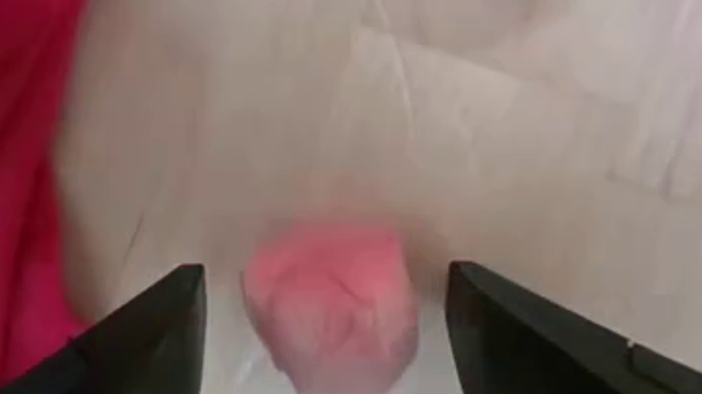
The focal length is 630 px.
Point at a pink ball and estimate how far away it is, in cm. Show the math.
Location: (328, 293)
Edges: (260, 336), (412, 296)
Size in the image = √((412 − 260)² + (336 − 296)²) = 157 px
Physical size ≈ 2.4 cm
Distance from the camera = focal length × physical size / size in the image = 630 × 2.4 / 157 = 9.6 cm
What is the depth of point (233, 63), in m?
0.112
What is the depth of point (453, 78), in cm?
10.7
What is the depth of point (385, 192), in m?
0.112
